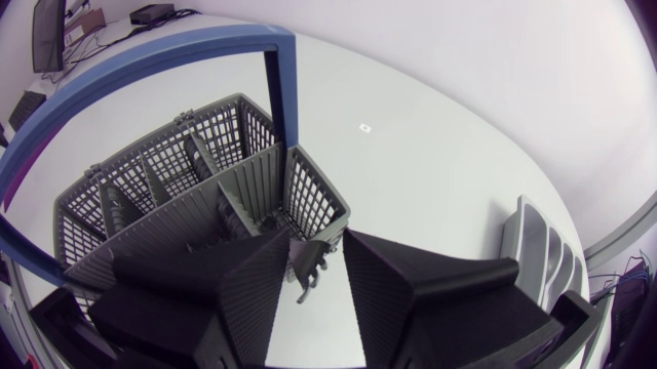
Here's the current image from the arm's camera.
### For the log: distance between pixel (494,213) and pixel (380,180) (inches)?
Measured in 3D, the distance from pixel (494,213) to pixel (380,180) is 8.8 in.

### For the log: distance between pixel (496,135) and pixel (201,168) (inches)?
Measured in 3D, the distance from pixel (496,135) to pixel (201,168) is 23.8 in.

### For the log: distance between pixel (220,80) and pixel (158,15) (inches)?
Measured in 3D, the distance from pixel (220,80) to pixel (158,15) is 24.5 in.

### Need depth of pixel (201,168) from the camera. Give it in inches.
Pixel (201,168) has a depth from the camera of 7.2 in.

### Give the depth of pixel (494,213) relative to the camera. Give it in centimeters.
Pixel (494,213) appears at a camera distance of 31.2 cm.

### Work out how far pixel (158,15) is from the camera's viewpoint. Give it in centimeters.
Pixel (158,15) appears at a camera distance of 57.7 cm.

